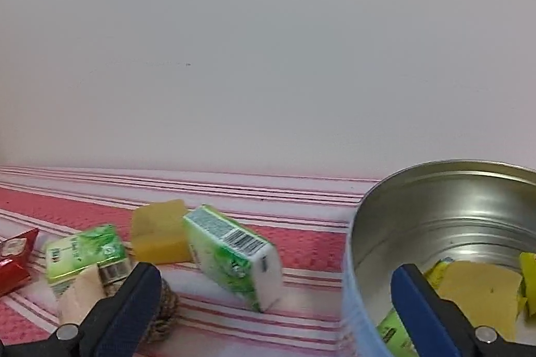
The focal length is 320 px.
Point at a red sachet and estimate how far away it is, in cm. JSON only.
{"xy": [10, 263], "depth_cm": 18.8}
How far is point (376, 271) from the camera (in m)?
0.200
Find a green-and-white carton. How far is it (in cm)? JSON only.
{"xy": [233, 257], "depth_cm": 17.4}
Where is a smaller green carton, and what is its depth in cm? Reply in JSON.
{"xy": [85, 255], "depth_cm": 20.1}
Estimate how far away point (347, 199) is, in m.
0.316
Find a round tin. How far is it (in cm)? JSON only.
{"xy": [375, 351], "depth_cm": 10.0}
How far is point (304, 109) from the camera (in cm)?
33.7
